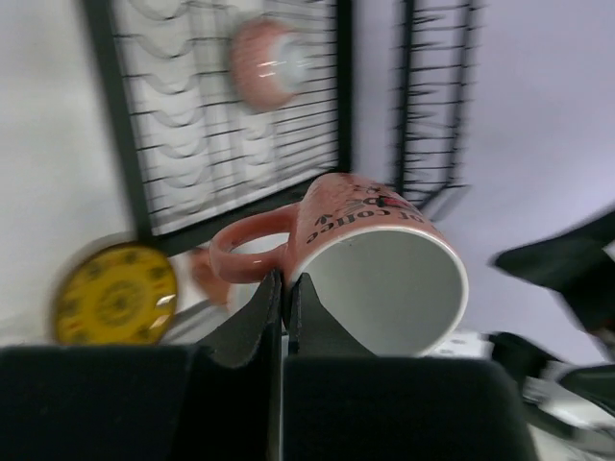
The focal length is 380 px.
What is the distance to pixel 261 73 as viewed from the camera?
45.3cm

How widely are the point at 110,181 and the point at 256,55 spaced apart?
221 millimetres

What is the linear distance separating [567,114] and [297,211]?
2.066 feet

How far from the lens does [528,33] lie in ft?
1.97

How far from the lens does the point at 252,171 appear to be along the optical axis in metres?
0.53

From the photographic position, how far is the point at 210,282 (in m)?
0.46

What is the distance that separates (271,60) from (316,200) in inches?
13.62

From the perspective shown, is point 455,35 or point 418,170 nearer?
point 455,35

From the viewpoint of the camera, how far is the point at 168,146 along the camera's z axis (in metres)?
0.42

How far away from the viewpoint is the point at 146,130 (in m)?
0.39

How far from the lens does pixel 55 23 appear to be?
325 millimetres

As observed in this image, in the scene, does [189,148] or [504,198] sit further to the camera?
[504,198]

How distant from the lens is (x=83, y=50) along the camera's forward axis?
346 millimetres

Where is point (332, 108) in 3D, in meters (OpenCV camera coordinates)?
(0.045, -0.218, 0.654)

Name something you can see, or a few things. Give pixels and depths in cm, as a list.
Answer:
- mug (384,260): 18.5 cm

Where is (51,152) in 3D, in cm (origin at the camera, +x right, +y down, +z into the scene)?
(-23.5, -7.4, 34.3)

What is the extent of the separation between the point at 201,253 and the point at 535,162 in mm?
585

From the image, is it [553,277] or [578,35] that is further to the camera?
[578,35]
